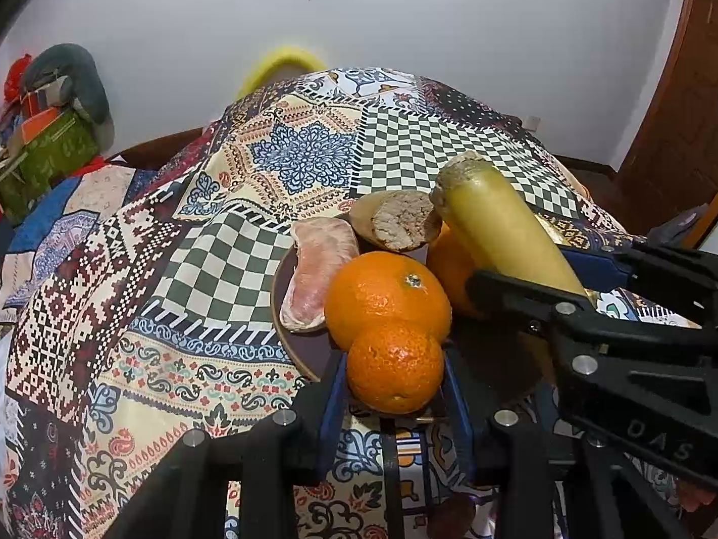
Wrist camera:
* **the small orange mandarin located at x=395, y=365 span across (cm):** 3
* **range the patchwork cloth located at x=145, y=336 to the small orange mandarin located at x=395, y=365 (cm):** 14
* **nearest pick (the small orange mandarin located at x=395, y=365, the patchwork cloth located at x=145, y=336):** small orange mandarin
